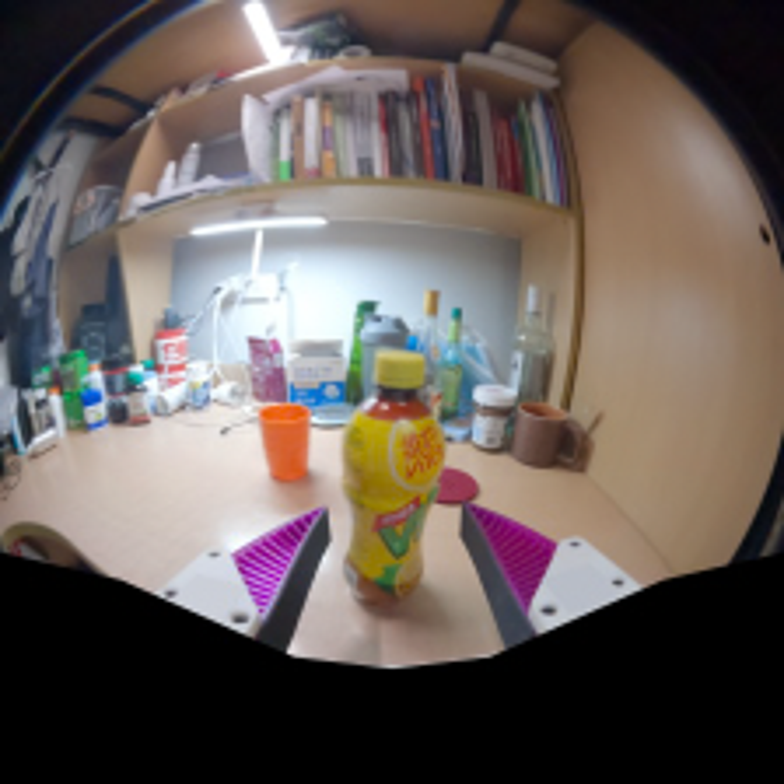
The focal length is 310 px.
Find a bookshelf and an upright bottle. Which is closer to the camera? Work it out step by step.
Bookshelf: at (386, 141), depth ≈ 43.1 cm
Upright bottle: at (393, 474), depth ≈ 17.0 cm
Comparison: 17.0 < 43.1
Closer: upright bottle
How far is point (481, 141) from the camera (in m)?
0.407
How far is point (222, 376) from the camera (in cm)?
72.9
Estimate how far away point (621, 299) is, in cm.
37.3
